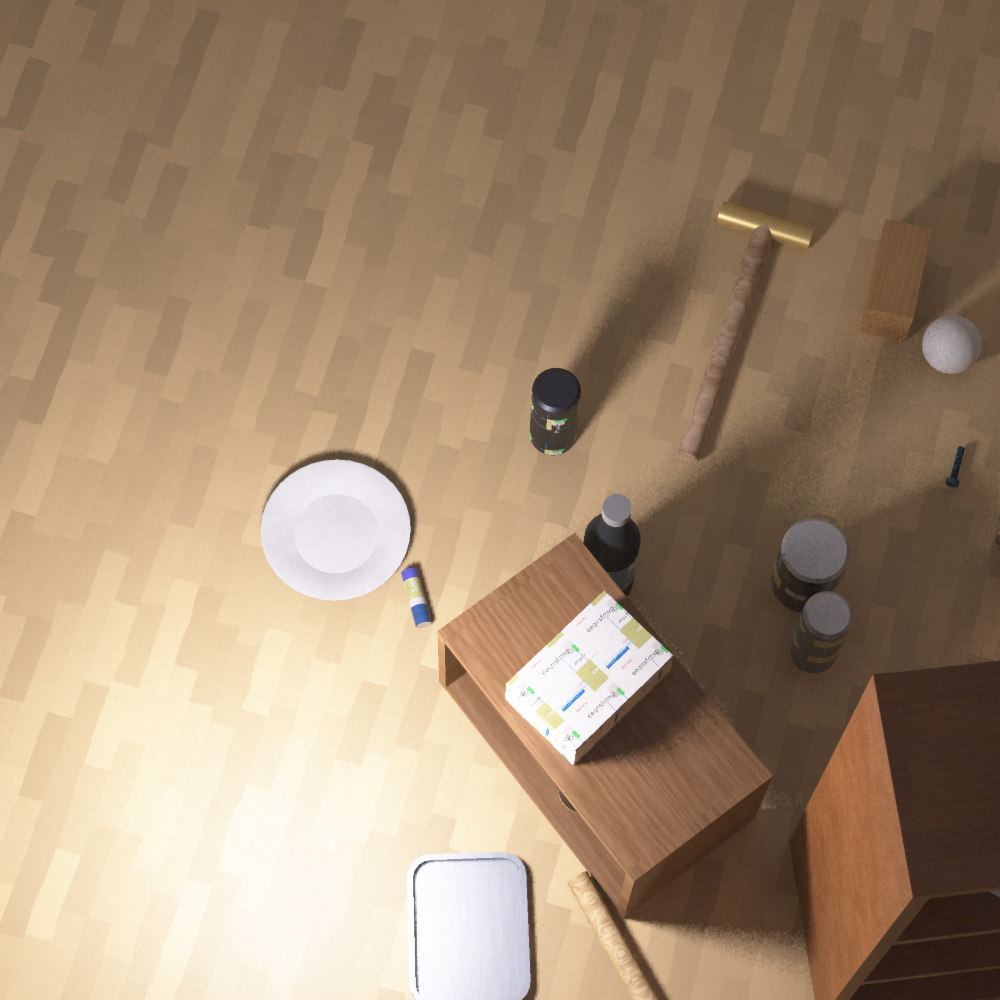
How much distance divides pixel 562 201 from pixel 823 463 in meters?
0.439

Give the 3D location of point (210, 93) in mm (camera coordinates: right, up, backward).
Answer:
(-344, 483, -3113)

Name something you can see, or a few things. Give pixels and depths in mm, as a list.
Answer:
- bolt (955, 470): 2943 mm
- tray (468, 927): 2763 mm

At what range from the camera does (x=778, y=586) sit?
2.865 metres

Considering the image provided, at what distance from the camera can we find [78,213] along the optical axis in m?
3.055

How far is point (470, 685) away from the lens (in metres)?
2.847

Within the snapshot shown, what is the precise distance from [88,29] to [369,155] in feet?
1.244

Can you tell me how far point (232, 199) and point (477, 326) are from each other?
329 millimetres

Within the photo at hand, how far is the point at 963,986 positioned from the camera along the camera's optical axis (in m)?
2.734

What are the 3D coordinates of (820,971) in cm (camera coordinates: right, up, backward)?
(32.9, -48.3, -268.4)

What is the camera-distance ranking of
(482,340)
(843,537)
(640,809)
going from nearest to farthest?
(640,809), (843,537), (482,340)

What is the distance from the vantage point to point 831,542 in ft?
9.205

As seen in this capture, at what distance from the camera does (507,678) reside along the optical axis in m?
2.672

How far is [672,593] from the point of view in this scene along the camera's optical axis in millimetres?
2899

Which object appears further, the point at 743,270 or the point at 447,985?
the point at 743,270

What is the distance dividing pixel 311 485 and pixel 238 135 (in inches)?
18.00

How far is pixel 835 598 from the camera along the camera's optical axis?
2758 millimetres

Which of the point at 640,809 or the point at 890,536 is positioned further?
the point at 890,536
